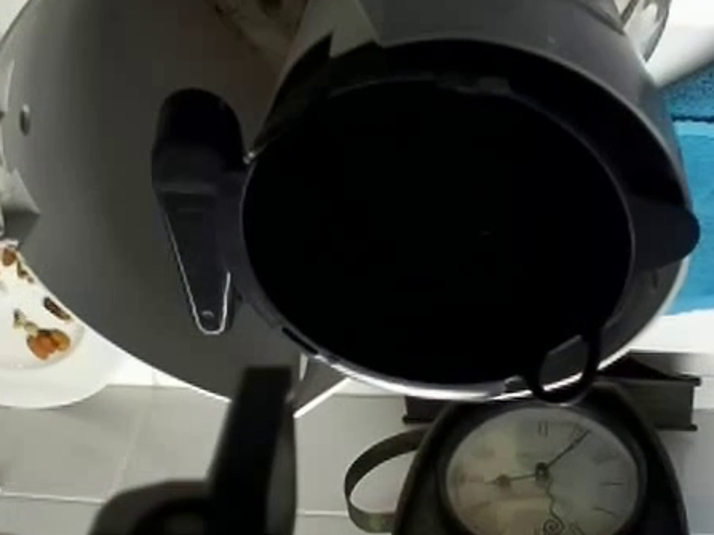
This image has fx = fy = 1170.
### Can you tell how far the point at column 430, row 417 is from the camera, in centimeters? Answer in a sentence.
Measured from the camera, the point at column 430, row 417 is 82.5cm away.

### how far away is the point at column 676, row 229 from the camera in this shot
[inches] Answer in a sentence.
The point at column 676, row 229 lies at roughly 13.9in from the camera.

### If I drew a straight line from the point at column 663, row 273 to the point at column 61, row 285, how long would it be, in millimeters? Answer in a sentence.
The segment joining the point at column 663, row 273 and the point at column 61, row 285 has a length of 211mm.

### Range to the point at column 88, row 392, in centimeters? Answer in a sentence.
Along the camera's viewing axis, the point at column 88, row 392 is 90.1cm out.

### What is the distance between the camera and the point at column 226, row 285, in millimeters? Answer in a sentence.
The distance between the lens and the point at column 226, row 285 is 409mm.

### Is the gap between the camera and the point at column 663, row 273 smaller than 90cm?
yes

